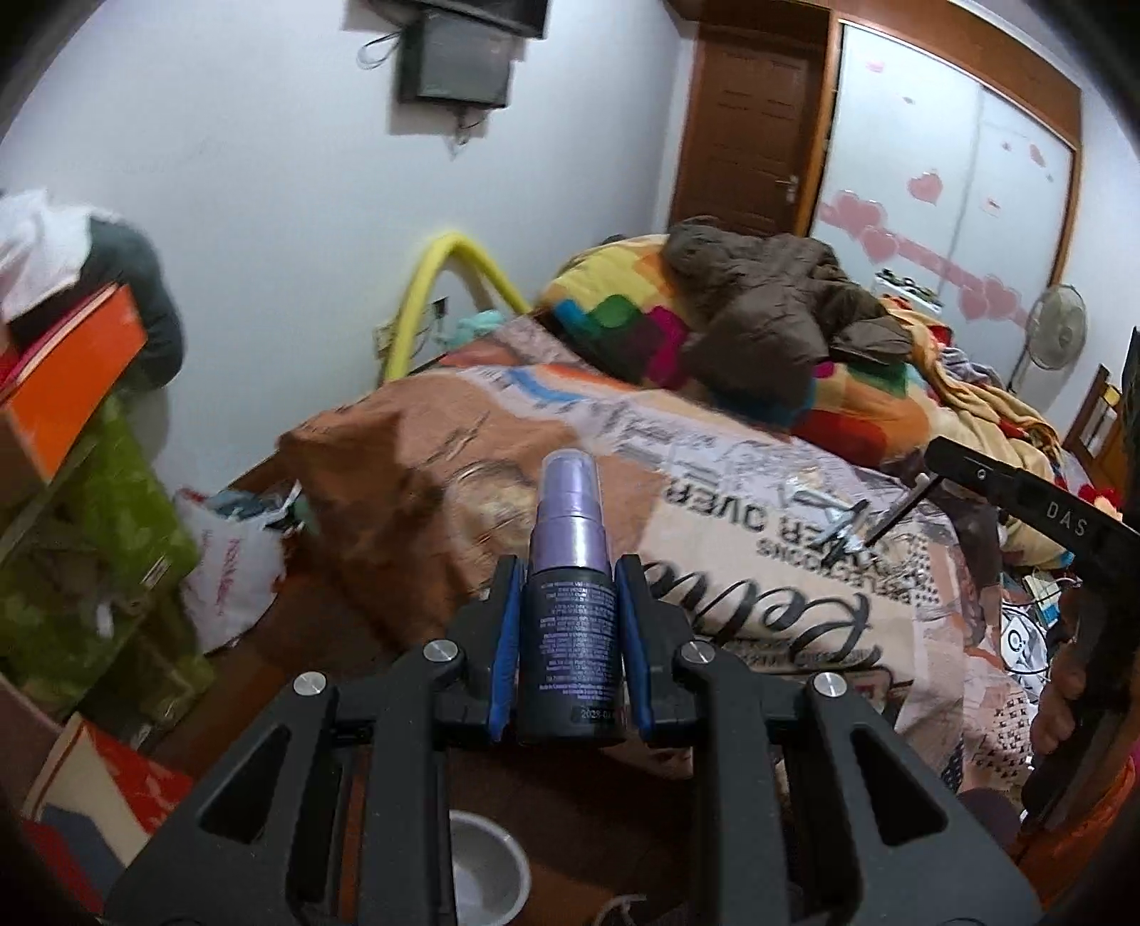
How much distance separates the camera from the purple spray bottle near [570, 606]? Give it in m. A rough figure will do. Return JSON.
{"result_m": 0.10}
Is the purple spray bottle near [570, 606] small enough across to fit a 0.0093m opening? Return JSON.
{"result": false}
